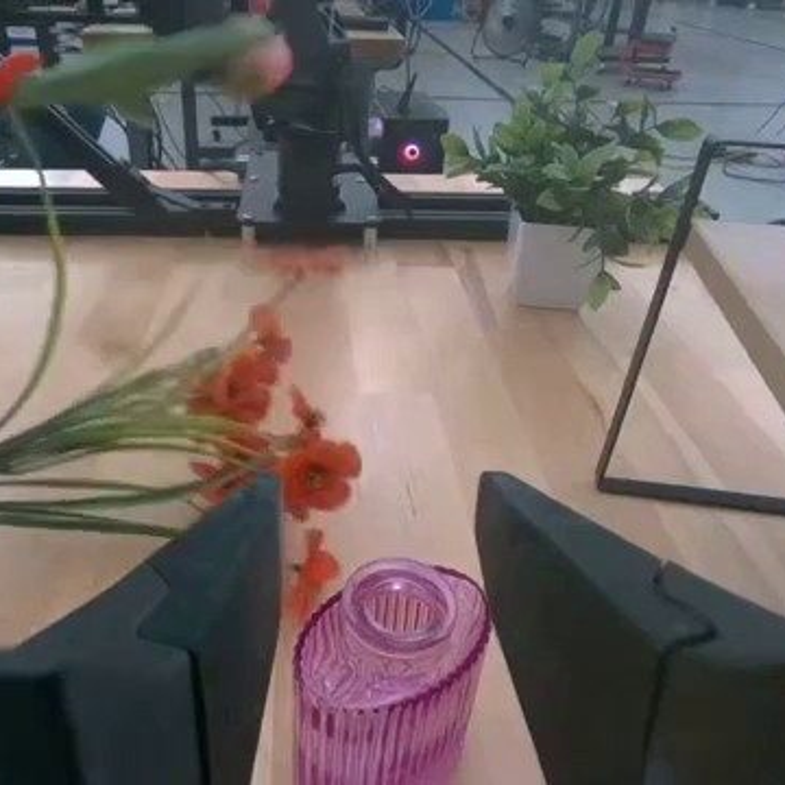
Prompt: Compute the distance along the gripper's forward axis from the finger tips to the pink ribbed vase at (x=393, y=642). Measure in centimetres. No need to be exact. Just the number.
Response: 7

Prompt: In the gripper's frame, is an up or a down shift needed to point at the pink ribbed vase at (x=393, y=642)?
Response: down

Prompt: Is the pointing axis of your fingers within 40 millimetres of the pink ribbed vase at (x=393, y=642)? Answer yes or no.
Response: No

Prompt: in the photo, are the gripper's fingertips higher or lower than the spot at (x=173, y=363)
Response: Lower

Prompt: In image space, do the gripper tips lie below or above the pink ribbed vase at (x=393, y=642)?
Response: Above

